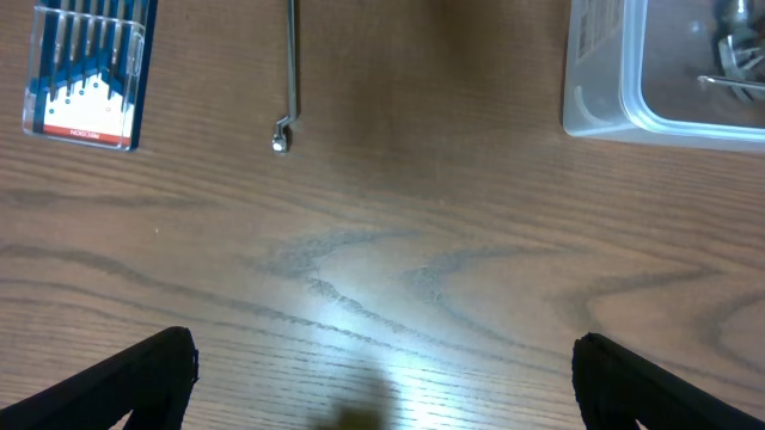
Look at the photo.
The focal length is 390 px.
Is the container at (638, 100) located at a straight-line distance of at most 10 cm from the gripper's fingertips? no
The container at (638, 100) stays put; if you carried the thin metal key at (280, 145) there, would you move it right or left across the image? right
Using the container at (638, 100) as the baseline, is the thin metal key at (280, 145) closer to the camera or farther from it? farther
